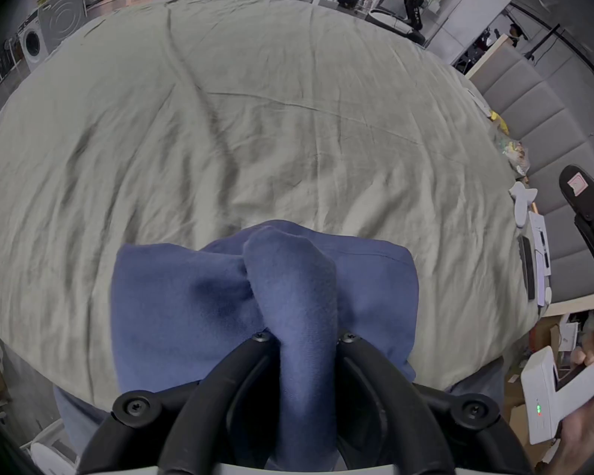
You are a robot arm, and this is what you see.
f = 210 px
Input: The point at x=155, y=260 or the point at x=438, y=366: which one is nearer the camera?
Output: point at x=155, y=260
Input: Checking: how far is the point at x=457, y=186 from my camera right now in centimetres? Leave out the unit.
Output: 29.2
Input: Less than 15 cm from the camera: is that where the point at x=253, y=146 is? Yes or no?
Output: No.
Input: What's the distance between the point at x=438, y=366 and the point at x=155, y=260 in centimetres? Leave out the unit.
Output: 31.9
